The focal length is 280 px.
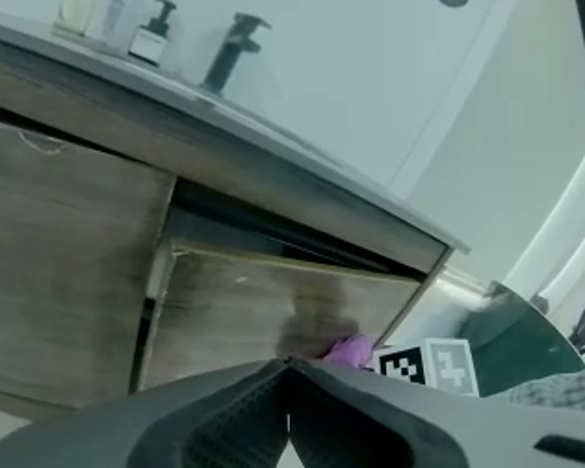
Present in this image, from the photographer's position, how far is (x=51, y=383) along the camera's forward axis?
1.068ft

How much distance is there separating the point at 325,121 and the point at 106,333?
68.5cm

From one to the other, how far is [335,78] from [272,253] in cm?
56.5

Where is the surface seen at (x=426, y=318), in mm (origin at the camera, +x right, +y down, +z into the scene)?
(741, 472, 1463)

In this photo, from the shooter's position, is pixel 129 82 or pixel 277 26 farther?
pixel 277 26

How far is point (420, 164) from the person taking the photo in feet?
2.89

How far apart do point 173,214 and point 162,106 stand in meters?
0.11

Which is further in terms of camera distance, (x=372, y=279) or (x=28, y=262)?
(x=372, y=279)

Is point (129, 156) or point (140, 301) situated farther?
point (140, 301)

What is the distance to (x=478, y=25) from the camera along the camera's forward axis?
2.228 feet

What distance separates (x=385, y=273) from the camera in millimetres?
391

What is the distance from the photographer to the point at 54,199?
0.700ft

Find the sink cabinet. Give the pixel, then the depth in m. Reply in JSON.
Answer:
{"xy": [49, 246], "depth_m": 0.233}

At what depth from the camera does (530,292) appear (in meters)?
1.98

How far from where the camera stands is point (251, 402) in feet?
0.28

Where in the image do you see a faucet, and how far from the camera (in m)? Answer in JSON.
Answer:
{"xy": [231, 49], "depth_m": 0.502}

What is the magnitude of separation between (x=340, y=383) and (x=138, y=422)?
6.4cm

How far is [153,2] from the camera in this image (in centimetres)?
46.3

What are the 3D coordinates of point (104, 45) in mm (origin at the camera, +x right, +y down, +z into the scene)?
(-391, -395, 445)

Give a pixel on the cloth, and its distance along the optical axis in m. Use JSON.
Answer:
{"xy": [346, 351], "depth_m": 0.390}
